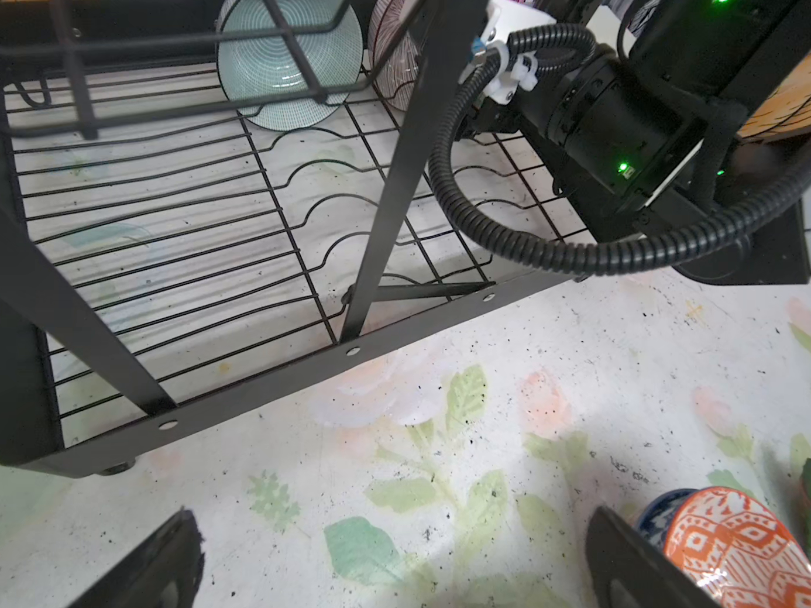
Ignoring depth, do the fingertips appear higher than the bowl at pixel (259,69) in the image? No
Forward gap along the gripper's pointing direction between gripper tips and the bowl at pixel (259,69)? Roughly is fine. 0.30 m
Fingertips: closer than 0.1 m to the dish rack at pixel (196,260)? No
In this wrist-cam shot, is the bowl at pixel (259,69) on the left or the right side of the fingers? Left
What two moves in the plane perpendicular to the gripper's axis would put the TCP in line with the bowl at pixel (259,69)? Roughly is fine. Left: 0.10 m; up: 0.11 m
